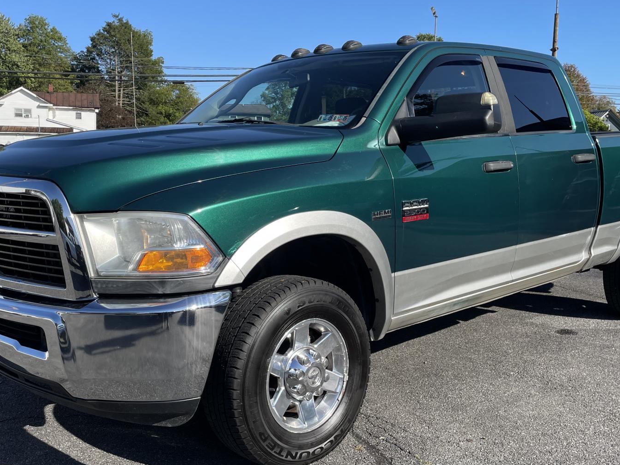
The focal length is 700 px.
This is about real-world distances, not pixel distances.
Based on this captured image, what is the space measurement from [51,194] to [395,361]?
2.61 m

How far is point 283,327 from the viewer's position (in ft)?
9.42

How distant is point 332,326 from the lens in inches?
124

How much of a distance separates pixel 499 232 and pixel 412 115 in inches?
34.2

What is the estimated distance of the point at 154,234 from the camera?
8.65 feet

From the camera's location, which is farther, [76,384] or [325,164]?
[325,164]

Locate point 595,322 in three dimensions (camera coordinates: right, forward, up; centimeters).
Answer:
(227, 553, -71)

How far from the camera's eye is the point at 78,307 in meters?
2.62

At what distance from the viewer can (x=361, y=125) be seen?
344 cm

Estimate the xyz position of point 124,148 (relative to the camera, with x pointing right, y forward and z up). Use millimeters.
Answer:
(-788, 2960, 356)

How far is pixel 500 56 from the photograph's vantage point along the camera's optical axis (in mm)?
4499

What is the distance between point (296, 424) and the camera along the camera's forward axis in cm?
309

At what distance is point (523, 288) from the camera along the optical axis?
4.48 m

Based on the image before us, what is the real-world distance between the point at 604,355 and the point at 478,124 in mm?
2143

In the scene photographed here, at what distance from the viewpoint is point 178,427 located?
3.66 m

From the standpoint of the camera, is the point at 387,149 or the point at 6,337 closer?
the point at 6,337

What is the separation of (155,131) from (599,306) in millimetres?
4348

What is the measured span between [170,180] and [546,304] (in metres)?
4.39

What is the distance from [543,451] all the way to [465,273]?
3.41 ft

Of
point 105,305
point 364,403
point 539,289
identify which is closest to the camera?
point 105,305

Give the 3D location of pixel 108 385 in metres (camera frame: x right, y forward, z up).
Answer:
(-0.76, 2.63, -0.57)

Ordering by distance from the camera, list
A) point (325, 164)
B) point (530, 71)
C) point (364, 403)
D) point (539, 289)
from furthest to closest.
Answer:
point (539, 289) > point (530, 71) > point (364, 403) > point (325, 164)
